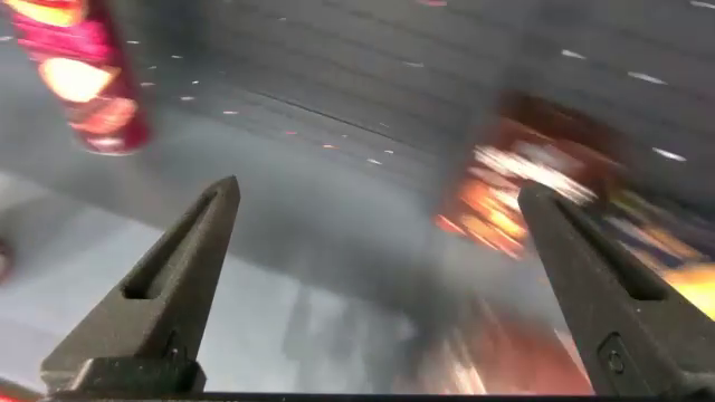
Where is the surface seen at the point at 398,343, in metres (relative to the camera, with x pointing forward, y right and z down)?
(0.318, 0.037, 0.125)

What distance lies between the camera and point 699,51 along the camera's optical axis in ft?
0.95

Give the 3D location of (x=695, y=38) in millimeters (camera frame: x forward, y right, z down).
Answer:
(283, 265, -126)

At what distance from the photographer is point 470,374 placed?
31.0 centimetres

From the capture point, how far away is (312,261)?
0.35 m

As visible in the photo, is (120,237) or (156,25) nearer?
(120,237)

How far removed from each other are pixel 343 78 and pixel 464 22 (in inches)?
5.72

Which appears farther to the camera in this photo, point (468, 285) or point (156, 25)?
point (156, 25)

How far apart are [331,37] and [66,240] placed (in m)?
0.33

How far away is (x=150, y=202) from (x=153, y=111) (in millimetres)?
144

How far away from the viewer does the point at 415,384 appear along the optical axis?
0.979ft

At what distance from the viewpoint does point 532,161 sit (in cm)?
33.7

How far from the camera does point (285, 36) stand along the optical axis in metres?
0.41

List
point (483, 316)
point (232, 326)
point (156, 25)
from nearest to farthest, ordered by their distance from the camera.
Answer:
point (232, 326) < point (483, 316) < point (156, 25)

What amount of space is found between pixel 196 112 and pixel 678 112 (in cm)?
50.9

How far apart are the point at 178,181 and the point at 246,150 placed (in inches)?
3.30

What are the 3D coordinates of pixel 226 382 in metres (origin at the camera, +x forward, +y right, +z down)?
(0.274, -0.097, 0.138)

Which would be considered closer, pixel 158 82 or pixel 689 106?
pixel 689 106

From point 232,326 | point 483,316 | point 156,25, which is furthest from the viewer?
point 156,25

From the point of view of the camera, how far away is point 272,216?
380mm

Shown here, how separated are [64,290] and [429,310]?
0.31 m

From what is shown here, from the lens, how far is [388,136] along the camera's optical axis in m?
0.46

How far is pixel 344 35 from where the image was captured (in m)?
0.40
